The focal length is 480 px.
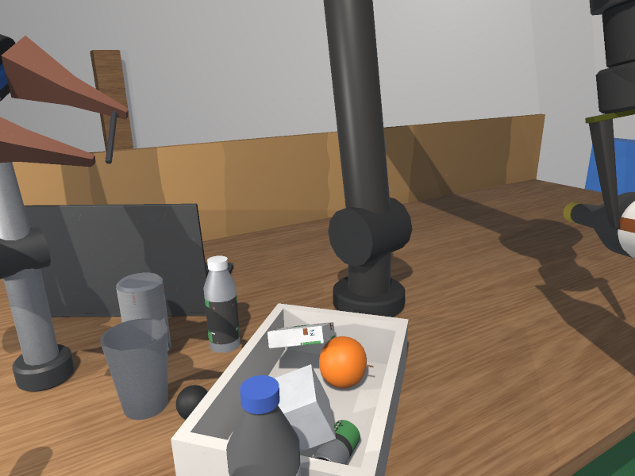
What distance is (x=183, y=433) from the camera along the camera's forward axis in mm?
473

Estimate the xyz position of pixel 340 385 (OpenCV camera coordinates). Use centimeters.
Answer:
(3.1, 19.6, 62.8)

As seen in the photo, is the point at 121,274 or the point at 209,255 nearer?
the point at 121,274

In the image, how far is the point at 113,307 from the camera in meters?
0.849

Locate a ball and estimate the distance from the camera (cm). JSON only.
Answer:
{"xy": [189, 400], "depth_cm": 58.0}

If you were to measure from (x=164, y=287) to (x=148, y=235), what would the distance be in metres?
0.103

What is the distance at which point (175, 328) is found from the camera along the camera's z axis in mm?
817

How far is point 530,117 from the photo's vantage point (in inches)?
70.10

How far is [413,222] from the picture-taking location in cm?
137.3

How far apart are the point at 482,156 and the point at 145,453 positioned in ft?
4.920

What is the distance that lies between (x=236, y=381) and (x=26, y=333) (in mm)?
306

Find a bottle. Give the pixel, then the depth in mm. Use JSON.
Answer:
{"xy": [221, 306], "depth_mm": 719}

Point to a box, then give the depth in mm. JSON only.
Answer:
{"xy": [301, 335], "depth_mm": 618}

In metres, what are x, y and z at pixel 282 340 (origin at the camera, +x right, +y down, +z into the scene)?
(-0.046, 0.135, 0.624)

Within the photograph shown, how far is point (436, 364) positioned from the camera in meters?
0.707

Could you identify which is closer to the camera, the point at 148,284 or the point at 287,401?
the point at 287,401

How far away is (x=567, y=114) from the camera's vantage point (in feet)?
8.314

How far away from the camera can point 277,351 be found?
711 mm

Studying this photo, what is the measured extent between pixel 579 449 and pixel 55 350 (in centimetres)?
69.1

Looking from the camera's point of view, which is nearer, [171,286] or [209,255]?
[171,286]
